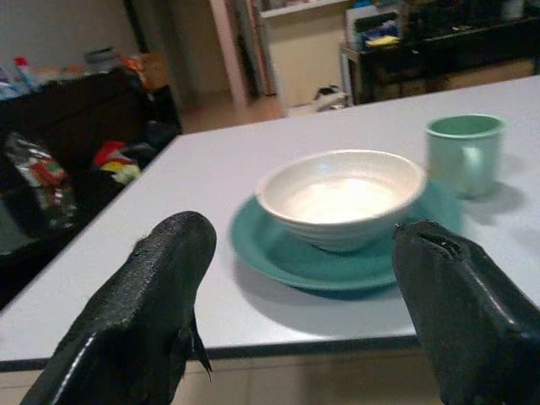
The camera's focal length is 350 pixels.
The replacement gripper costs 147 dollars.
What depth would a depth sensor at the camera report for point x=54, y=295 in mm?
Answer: 376 millimeters.
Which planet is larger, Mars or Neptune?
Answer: Neptune is larger than Mars.
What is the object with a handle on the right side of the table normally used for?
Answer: It is normally used for drinking beverages.
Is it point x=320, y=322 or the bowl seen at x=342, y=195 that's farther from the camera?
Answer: The bowl seen at x=342, y=195.
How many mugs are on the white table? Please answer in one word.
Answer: One
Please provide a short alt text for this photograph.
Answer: Tableware rests on a white table in front of a dark gripper, with a blurred room in the background.
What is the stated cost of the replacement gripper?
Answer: 147 dollars
